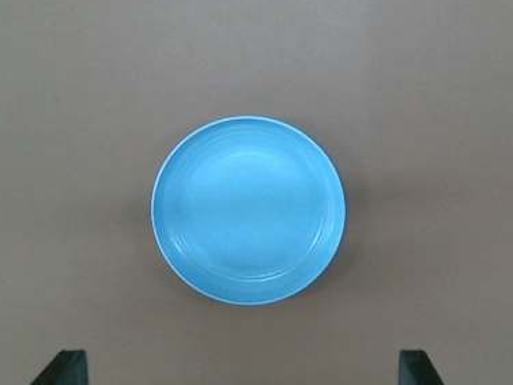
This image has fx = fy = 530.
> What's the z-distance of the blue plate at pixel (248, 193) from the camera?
Around 551 mm
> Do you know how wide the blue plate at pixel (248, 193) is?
Around 196 mm
